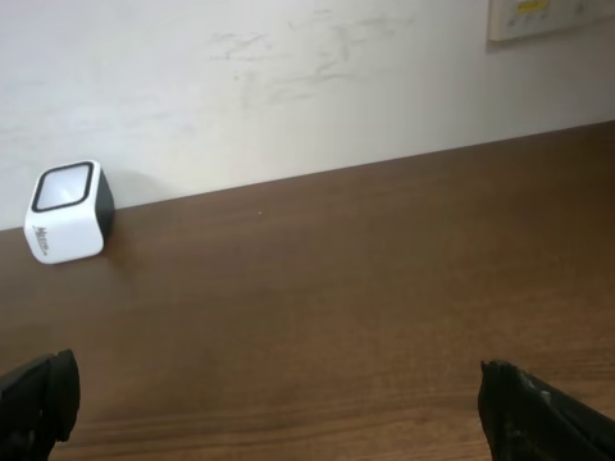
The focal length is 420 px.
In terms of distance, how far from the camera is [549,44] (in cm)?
58.5

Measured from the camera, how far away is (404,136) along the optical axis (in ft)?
2.032

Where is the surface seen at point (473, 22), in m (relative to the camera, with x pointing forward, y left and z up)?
(0.555, -0.213, 0.270)

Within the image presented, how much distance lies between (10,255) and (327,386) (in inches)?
19.15

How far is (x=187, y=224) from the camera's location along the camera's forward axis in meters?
0.535

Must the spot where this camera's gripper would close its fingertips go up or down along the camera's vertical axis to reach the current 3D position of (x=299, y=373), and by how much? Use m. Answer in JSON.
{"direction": "down", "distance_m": 0.071}

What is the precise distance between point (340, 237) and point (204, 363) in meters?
0.206

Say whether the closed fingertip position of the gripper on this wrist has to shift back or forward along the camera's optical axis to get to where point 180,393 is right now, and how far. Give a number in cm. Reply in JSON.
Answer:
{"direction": "forward", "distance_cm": 20.7}

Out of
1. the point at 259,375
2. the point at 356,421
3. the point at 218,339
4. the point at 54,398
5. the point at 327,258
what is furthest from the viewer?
the point at 327,258

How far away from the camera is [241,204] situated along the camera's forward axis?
1.863ft

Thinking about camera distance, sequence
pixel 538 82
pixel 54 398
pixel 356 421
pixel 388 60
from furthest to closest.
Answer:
pixel 538 82
pixel 388 60
pixel 356 421
pixel 54 398

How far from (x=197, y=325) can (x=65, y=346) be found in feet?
0.409

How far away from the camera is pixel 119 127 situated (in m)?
0.559

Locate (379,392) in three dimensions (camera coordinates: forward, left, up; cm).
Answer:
(28.6, -4.8, -10.9)

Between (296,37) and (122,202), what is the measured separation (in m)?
0.349

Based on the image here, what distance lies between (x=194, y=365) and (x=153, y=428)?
0.186 feet

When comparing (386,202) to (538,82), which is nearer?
(386,202)

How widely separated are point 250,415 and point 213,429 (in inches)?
1.03

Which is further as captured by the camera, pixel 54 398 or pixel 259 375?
pixel 259 375

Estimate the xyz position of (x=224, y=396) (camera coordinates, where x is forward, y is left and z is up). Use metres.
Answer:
(0.296, 0.060, -0.120)

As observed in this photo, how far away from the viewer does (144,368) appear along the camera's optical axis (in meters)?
0.328

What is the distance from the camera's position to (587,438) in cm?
6.8

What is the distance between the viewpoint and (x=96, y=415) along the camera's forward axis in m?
0.291

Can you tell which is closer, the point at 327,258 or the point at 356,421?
the point at 356,421

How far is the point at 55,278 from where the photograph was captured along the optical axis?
463mm

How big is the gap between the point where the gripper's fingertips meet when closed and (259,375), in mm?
229

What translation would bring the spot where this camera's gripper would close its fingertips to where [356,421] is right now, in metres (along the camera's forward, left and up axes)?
(0.174, -0.040, -0.088)
